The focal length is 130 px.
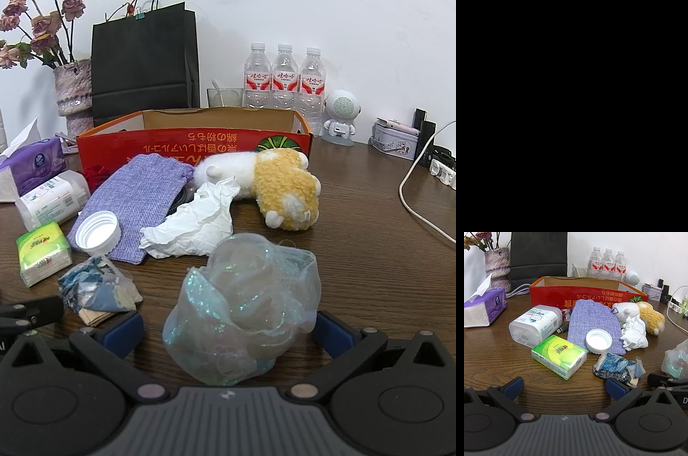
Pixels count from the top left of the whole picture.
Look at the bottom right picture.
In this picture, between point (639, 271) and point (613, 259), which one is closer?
point (613, 259)

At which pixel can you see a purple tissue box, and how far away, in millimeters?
(483,309), 228 millimeters

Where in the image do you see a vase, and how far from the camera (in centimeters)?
[498, 266], 41.8 centimeters

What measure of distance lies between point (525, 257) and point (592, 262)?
1.003 ft

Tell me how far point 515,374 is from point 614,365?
0.438 feet

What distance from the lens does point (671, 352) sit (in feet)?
0.528

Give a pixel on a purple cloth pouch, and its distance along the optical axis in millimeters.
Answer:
(593, 323), 231 millimeters

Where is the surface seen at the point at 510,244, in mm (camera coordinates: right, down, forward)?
(-301, -483, 417)

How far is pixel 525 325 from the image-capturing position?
0.616ft

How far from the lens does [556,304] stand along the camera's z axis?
0.313m

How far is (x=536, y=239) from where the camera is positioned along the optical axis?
1.270 feet

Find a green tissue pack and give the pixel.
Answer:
[559, 358]

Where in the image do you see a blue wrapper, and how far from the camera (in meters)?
(617, 368), 0.155 meters

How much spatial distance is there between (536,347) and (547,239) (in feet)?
1.624

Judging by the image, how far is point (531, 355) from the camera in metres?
0.191

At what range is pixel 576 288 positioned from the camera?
0.964 feet

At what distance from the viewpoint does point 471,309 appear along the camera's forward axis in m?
0.220

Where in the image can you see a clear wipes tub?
(536, 325)

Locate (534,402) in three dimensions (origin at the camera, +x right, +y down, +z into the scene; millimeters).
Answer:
(-45, 66, 129)

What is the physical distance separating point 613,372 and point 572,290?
8.86 inches

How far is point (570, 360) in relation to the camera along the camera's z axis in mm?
160

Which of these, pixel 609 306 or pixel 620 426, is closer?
pixel 620 426

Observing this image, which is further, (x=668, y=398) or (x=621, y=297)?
(x=621, y=297)
